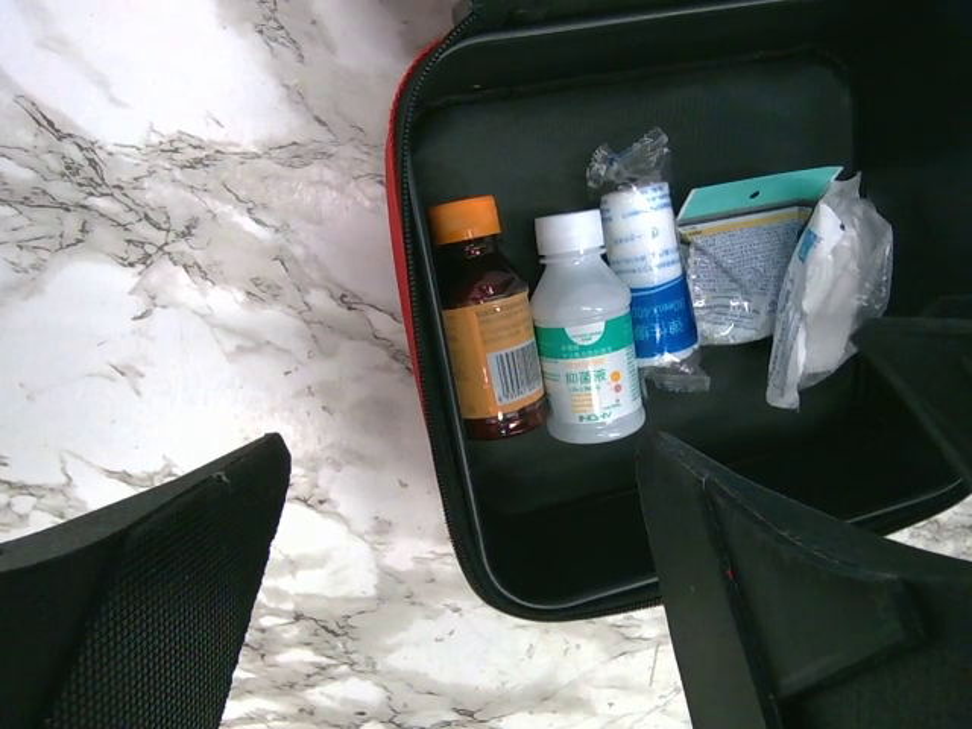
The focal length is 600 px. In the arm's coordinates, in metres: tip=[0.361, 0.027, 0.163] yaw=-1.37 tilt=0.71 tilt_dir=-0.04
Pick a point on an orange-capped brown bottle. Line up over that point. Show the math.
Orange-capped brown bottle: pixel (494, 357)
Where the gripper would land: (432, 392)
Offset right in the image ~ 0.030 m
Offset up in the image ~ 0.006 m
Image right, in the arm's axes = (cos(yaw), sin(yaw)) = (cos(-1.37), sin(-1.37)) = (0.199, -0.980)
Image up, in the arm's axes = (-sin(yaw), cos(yaw)) = (0.980, 0.199)
Move = offset right * image right + offset up * image up = 0.030 * (0.199, -0.980) + 0.006 * (0.980, 0.199) = (0.012, -0.028) m
New position = tip + move = (0.361, 0.027) + (0.012, -0.028) = (0.373, -0.001) m
Length of the move = sqrt(0.012**2 + (-0.028)**2) = 0.030 m
Already lined up (within 0.02 m)? 0.030 >= 0.02, so no
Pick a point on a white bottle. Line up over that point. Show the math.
White bottle: pixel (582, 302)
Where the gripper would land: (432, 392)
Offset right in the image ~ 0.068 m
Offset up in the image ~ 0.028 m
Image right, in the arm's axes = (cos(yaw), sin(yaw)) = (cos(-1.37), sin(-1.37)) = (0.199, -0.980)
Image up, in the arm's axes = (-sin(yaw), cos(yaw)) = (0.980, 0.199)
Move = offset right * image right + offset up * image up = 0.068 * (0.199, -0.980) + 0.028 * (0.980, 0.199) = (0.041, -0.061) m
New position = tip + move = (0.361, 0.027) + (0.041, -0.061) = (0.402, -0.034) m
Length of the move = sqrt(0.041**2 + (-0.061)**2) = 0.073 m
Already lined up (within 0.02 m)? 0.073 >= 0.02, so no
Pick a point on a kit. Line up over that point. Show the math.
Kit: pixel (764, 87)
Where the gripper would land: (432, 392)
Offset right in the image ~ 0.175 m
Offset up in the image ~ 0.131 m
Image right, in the arm's axes = (cos(yaw), sin(yaw)) = (cos(-1.37), sin(-1.37)) = (0.199, -0.980)
Image up, in the arm's axes = (-sin(yaw), cos(yaw)) = (0.980, 0.199)
Move = offset right * image right + offset up * image up = 0.175 * (0.199, -0.980) + 0.131 * (0.980, 0.199) = (0.163, -0.145) m
New position = tip + move = (0.361, 0.027) + (0.163, -0.145) = (0.524, -0.118) m
Length of the move = sqrt(0.163**2 + (-0.145)**2) = 0.218 m
Already lined up (within 0.02 m)? 0.218 >= 0.02, so no
